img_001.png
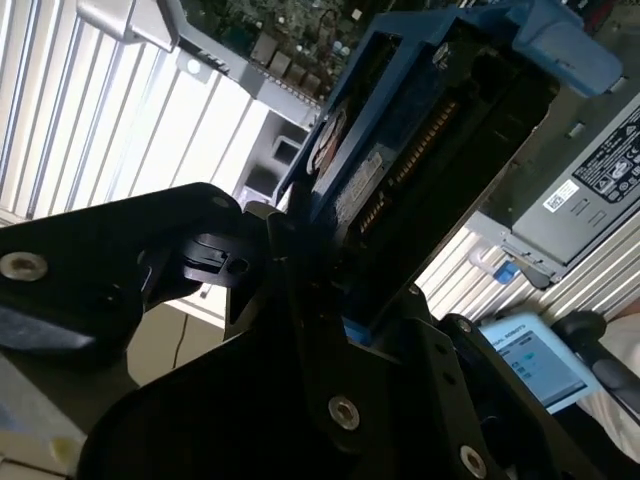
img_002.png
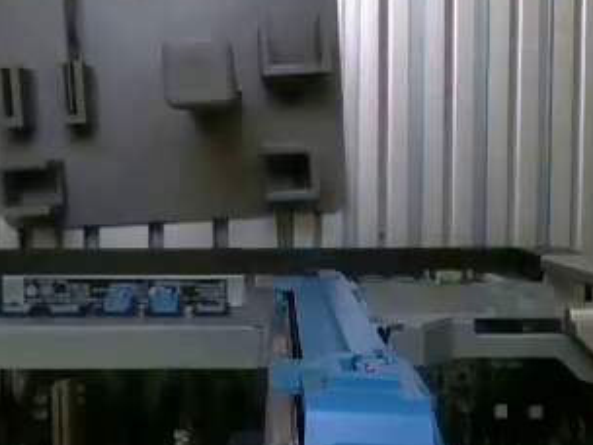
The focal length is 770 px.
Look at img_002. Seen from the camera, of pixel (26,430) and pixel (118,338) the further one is pixel (26,430).
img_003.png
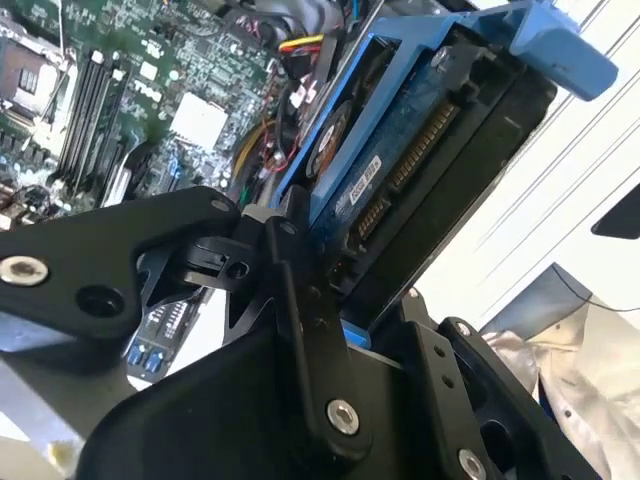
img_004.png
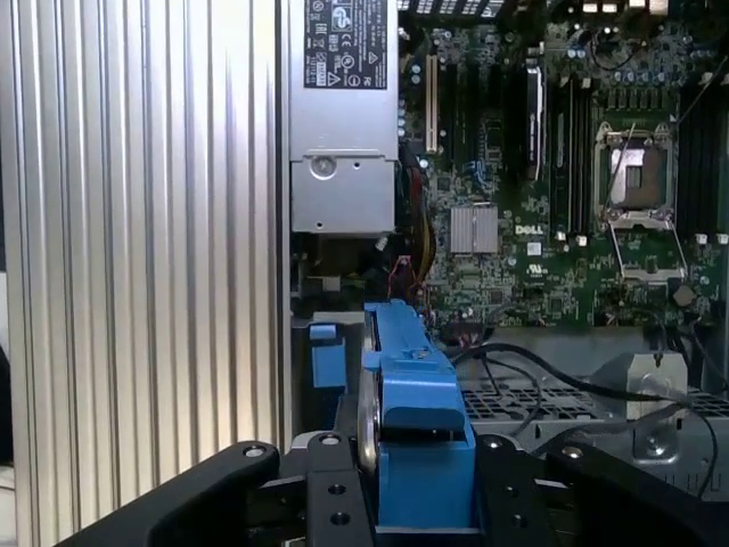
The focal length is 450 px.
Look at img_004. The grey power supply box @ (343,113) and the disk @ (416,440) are 21 cm apart.
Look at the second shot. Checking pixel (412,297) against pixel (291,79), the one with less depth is pixel (412,297).
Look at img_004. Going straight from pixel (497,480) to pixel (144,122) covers 45 cm.
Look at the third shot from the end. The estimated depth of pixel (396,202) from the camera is 47 cm.
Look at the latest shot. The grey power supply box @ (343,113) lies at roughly 27 cm from the camera.
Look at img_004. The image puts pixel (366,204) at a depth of 27 cm.
